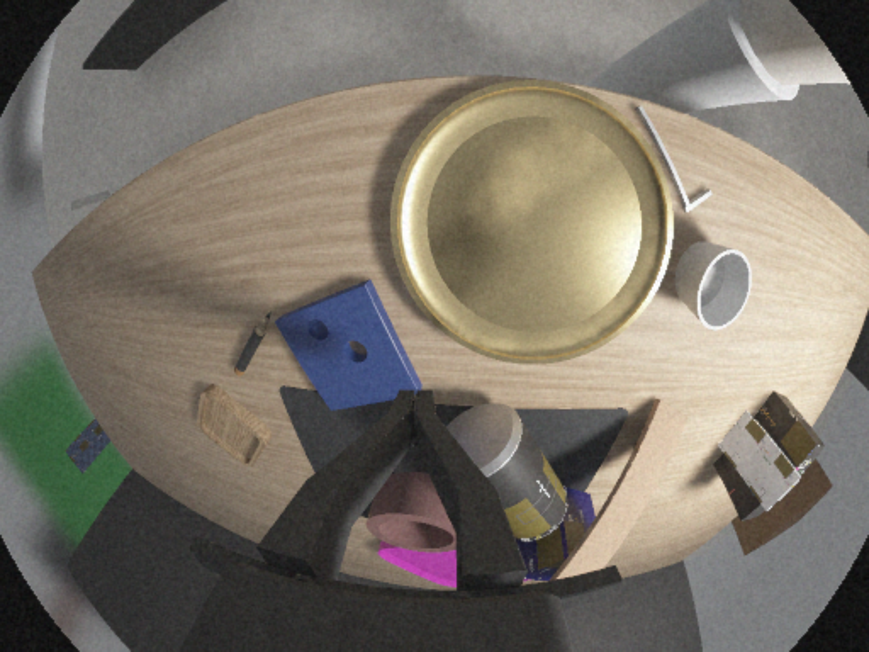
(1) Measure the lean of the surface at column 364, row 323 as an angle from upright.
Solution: 90 degrees
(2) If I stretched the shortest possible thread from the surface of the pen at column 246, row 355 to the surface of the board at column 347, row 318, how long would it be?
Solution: 0.3 inches
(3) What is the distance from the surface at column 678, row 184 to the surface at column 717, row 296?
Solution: 3.4 inches
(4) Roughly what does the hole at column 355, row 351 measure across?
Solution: 0.7 inches
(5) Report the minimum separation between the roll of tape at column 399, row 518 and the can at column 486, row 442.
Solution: 1.2 inches
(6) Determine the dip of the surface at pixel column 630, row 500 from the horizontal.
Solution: 32 degrees
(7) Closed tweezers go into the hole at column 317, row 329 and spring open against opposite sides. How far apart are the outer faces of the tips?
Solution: 0.6 inches
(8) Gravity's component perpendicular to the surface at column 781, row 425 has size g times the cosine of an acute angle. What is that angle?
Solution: 90 degrees
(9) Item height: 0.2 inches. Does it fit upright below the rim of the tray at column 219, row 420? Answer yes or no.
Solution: yes
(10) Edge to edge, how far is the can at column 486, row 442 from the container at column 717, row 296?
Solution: 5.2 inches
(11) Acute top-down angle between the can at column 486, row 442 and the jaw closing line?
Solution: 58 degrees
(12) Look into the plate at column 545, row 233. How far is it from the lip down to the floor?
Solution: 0.3 inches
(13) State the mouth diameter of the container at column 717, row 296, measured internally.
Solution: 1.9 inches
